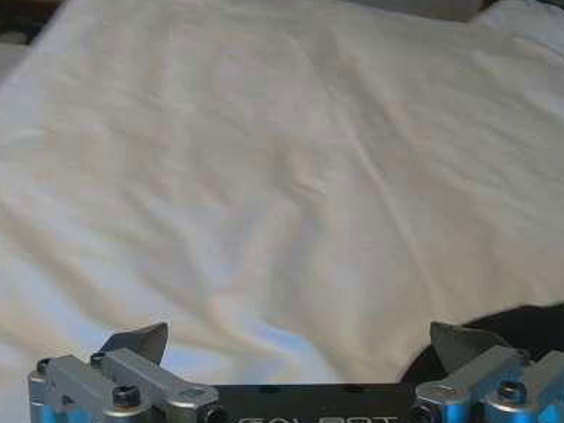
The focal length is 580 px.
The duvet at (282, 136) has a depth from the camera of 65.5 centimetres.
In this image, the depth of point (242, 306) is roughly 39.7 centimetres.
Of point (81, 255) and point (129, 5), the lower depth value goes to point (81, 255).
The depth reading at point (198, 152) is 58.4 centimetres.
